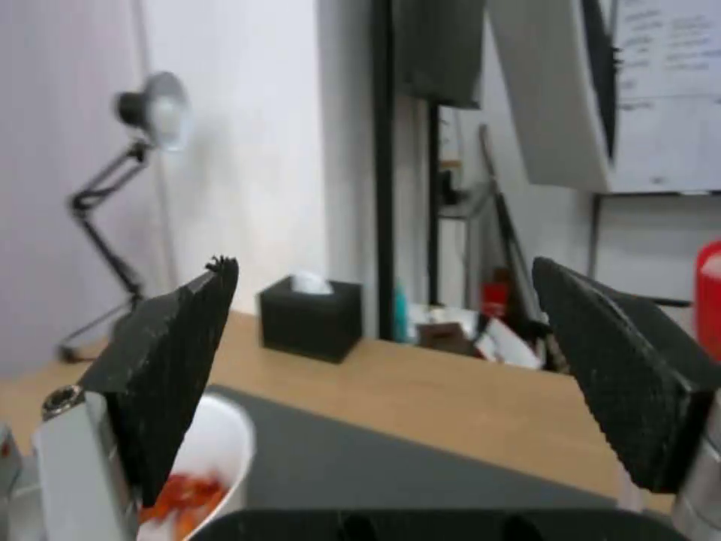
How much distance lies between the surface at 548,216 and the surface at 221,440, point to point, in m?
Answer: 2.652 m.
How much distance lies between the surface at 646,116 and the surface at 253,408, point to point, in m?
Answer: 2.557 m.
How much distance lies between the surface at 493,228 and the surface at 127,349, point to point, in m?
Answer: 2.858 m.
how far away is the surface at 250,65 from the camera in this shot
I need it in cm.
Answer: 85.0 cm.
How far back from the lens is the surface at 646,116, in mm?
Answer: 2153 mm.
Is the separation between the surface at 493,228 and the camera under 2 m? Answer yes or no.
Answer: No.
